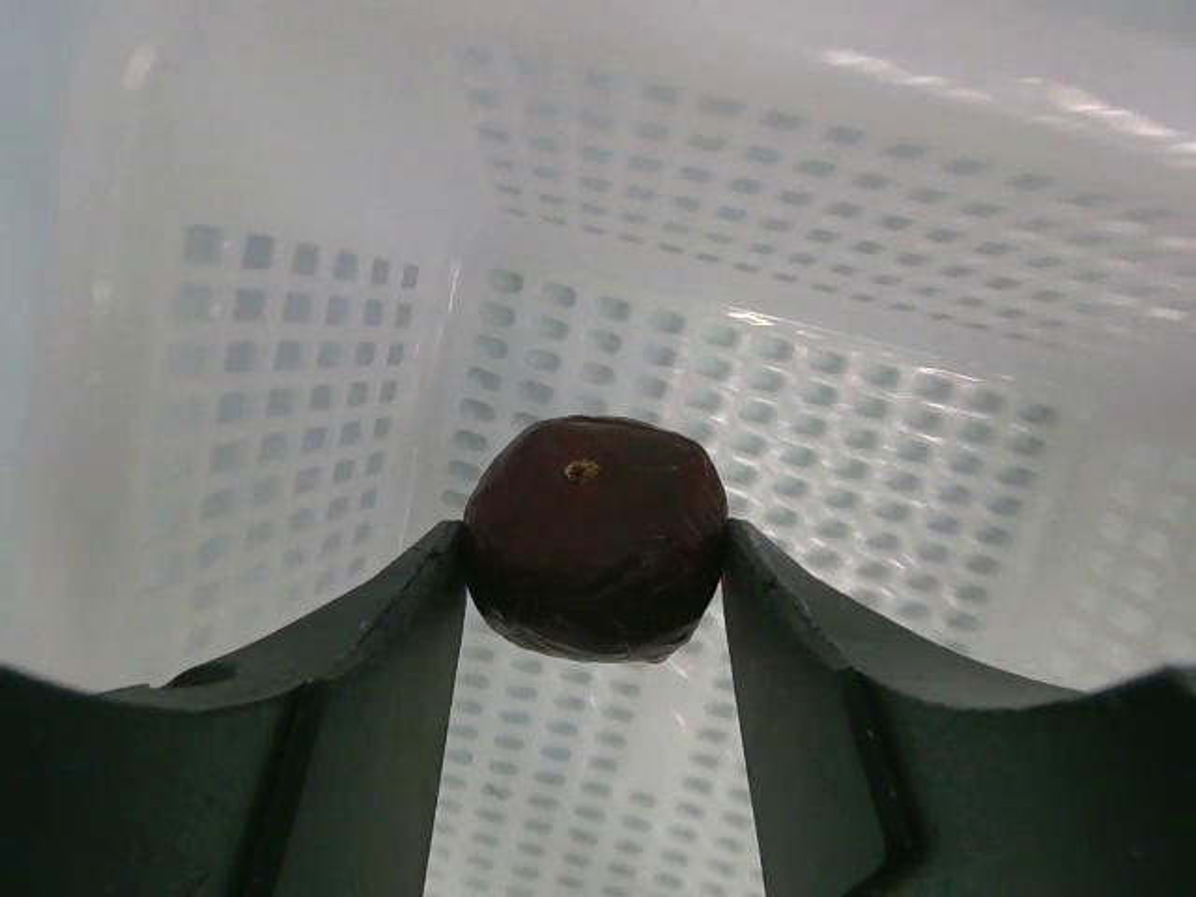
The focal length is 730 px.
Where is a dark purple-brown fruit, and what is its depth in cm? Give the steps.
Location: (595, 514)
Edge pixels: (460, 530), (725, 547)
Apparent size = √((725 − 460)² + (547 − 530)²) = 266 px
Physical size ≈ 5.0 cm
Depth = focal length × physical size / apparent size = 730 × 5.0 / 266 = 13.7 cm
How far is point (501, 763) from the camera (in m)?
0.236
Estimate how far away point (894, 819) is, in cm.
6.3
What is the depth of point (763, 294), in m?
0.197
